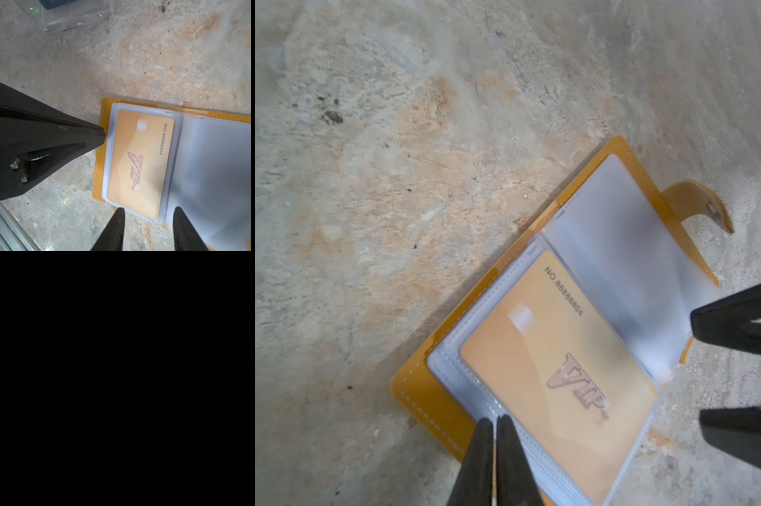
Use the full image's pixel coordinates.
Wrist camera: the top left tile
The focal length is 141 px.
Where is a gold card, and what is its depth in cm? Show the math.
Location: (137, 156)
Edge pixels: (130, 209), (146, 113)
Apparent size = √((146 − 130)² + (209 − 113)²) = 97 px
Actual size ≈ 8.6 cm
Distance = focal length × actual size / apparent size = 141 × 8.6 / 97 = 12.5 cm
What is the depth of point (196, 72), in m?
0.119
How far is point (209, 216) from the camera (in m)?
0.113
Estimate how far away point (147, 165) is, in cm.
12.6
